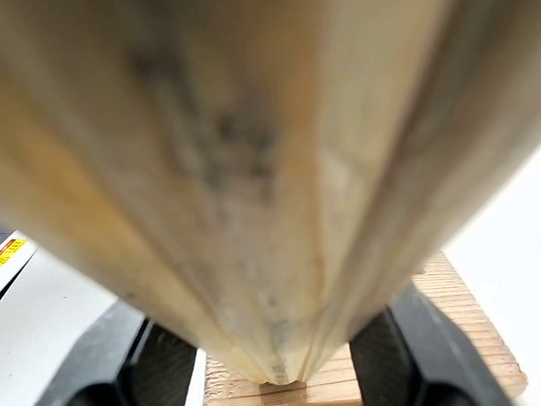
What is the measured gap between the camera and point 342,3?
1.34 inches

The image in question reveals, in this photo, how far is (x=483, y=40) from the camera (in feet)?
0.123

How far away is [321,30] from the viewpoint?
0.035 m

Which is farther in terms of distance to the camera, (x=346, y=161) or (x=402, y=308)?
(x=402, y=308)

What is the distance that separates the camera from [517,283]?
296 millimetres

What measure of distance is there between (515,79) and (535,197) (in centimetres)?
51.0

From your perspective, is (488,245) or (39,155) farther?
(488,245)

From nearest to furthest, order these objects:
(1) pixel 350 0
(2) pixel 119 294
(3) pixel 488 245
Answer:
(1) pixel 350 0 < (2) pixel 119 294 < (3) pixel 488 245

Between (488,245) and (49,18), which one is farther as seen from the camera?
(488,245)

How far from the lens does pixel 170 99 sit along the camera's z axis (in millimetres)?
38

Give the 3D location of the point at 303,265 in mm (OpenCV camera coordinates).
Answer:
(6, 11, 54)

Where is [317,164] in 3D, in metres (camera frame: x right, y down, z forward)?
(0.006, -0.005, 0.042)

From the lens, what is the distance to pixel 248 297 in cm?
5.9

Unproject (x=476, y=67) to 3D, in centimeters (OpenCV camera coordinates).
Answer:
(2.6, -1.7, 3.9)

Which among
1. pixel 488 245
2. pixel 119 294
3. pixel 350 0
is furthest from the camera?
pixel 488 245

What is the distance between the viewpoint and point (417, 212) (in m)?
0.050

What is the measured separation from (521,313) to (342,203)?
333 mm

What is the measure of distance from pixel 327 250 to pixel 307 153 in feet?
0.062

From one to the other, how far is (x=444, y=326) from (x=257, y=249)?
0.140ft

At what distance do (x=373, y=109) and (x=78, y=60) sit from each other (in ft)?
0.118

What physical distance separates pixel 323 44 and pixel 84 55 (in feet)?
0.090

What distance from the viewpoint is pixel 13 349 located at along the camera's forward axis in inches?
8.81

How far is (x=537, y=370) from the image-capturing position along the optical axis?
0.226 meters
